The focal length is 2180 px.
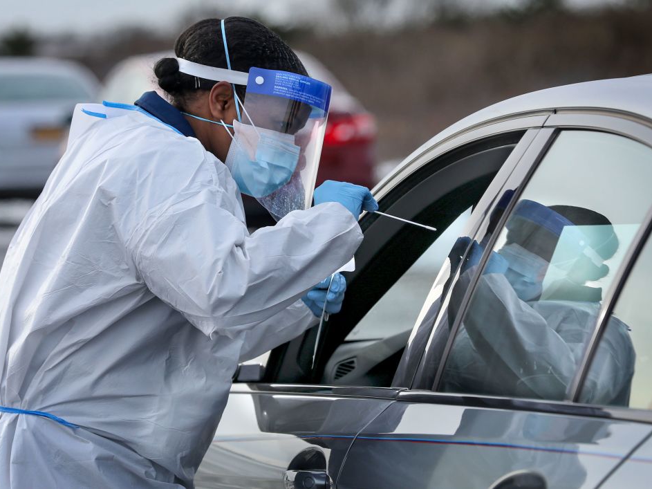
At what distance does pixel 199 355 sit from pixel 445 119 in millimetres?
43094

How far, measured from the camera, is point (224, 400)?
4537mm

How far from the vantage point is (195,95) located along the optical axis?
16.5 feet

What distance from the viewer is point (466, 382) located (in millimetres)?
4158

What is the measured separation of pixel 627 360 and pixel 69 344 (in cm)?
134

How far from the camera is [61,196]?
14.3 ft

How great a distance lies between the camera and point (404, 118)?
50985 millimetres

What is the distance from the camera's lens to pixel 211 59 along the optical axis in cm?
496

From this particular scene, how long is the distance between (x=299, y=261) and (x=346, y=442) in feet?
1.22

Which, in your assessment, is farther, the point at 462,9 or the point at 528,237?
the point at 462,9

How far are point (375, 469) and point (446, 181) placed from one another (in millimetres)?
1261

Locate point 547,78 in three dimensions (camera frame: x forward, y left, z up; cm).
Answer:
(4871, -495, 370)

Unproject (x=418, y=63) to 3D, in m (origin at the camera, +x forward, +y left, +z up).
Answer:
(54.64, -2.32, 4.52)

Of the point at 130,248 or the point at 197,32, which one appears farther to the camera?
the point at 197,32

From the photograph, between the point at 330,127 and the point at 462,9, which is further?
the point at 462,9

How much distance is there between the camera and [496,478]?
348 centimetres

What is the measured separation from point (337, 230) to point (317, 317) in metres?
0.97

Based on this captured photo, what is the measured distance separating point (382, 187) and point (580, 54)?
4364 cm

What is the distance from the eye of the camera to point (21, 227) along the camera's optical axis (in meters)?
4.70

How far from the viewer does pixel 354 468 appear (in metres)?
4.21

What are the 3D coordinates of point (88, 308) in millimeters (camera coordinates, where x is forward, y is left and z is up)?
(4344, 471, -128)

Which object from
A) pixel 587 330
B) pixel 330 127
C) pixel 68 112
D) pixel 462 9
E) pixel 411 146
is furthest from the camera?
pixel 462 9

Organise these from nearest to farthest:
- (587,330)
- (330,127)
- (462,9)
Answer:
(587,330) → (330,127) → (462,9)
